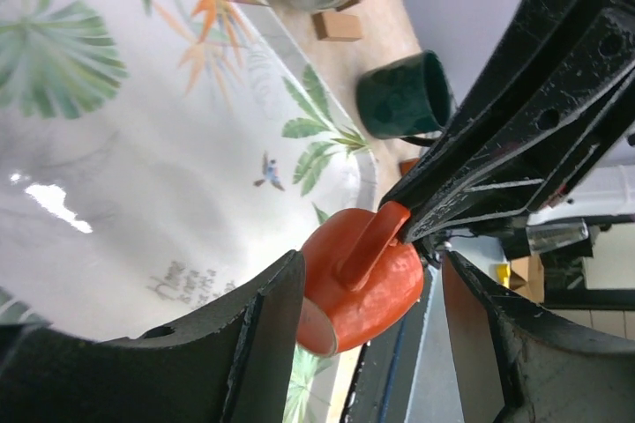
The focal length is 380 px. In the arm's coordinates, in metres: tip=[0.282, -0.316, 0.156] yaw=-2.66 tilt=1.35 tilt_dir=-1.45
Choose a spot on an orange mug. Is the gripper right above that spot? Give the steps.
Orange mug: at (365, 272)
Where the gripper would land: (318, 265)
Gap right in the image ≈ 0.011 m
Gap up in the image ≈ -0.003 m
Image right, in the arm's axes = (cos(yaw), sin(yaw)) = (cos(-2.66), sin(-2.66)) = (-0.886, -0.463)
Image up, in the arm's axes = (-sin(yaw), cos(yaw)) = (0.463, -0.886)
Move = gap right × image right + gap up × image up = 0.011 × (-0.886, -0.463) + (-0.003) × (0.463, -0.886) = (-0.011, -0.002) m
New position = tip + move = (0.282, -0.316) + (-0.011, -0.002) = (0.271, -0.318) m
Distance to move = √((-0.011)² + (-0.002)²) = 0.011 m
Lined up (within 0.02 m)? 0.011 < 0.02, so yes
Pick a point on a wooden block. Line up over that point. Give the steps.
Wooden block: at (337, 25)
Where the gripper would land: (318, 265)
Gap right in the image ≈ 0.128 m
Gap up in the image ≈ 0.271 m
Image right, in the arm's axes = (cos(yaw), sin(yaw)) = (cos(-2.66), sin(-2.66)) = (-0.886, -0.463)
Image up, in the arm's axes = (-sin(yaw), cos(yaw)) = (0.463, -0.886)
Move = gap right × image right + gap up × image up = 0.128 × (-0.886, -0.463) + 0.271 × (0.463, -0.886) = (0.012, -0.299) m
New position = tip + move = (0.282, -0.316) + (0.012, -0.299) = (0.294, -0.615) m
Distance to move = √(0.012² + (-0.299)²) = 0.299 m
Lined up already (within 0.02 m)? 0.299 ≥ 0.02, so no
